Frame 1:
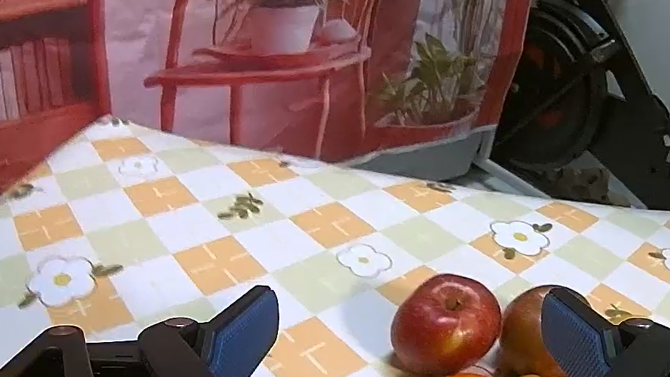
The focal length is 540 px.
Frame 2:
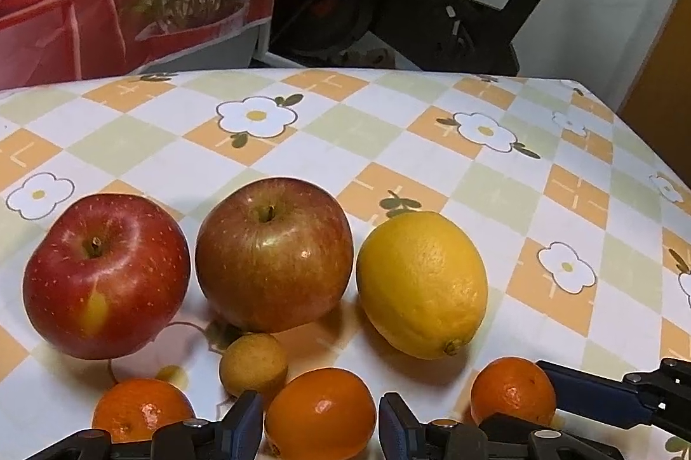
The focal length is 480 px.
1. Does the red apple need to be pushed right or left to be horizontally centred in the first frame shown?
left
